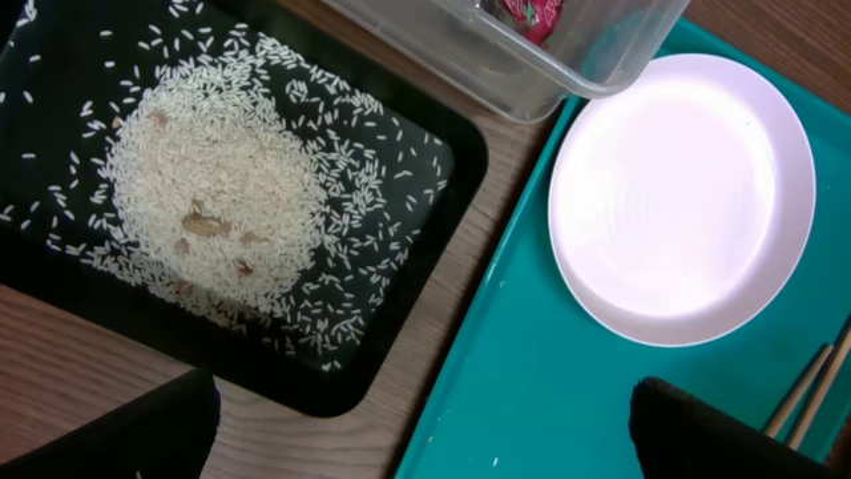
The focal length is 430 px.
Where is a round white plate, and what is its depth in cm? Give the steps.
Location: (684, 184)
Opposite edges: (565, 280), (801, 124)
Size in pixels = √((801 - 565)² + (280 - 124)²) = 283 px
True size ≈ 18.6 cm
Depth = focal length · true size / size in pixels = 430 · 18.6 / 283 = 28.3 cm
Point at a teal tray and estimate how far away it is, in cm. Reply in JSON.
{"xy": [524, 418], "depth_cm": 30.1}
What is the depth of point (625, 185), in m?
0.285
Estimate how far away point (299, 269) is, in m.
0.267
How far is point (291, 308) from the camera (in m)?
0.269
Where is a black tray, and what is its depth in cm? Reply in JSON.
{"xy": [40, 272], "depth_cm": 23.7}
